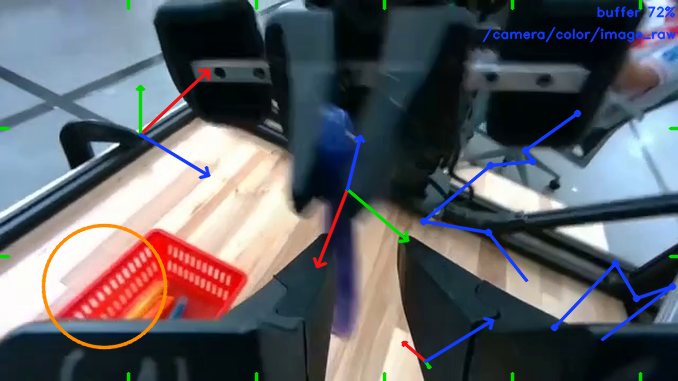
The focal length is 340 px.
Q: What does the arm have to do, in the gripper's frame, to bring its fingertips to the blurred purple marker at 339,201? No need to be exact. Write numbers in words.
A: Left one centimetre, up two centimetres and back one centimetre
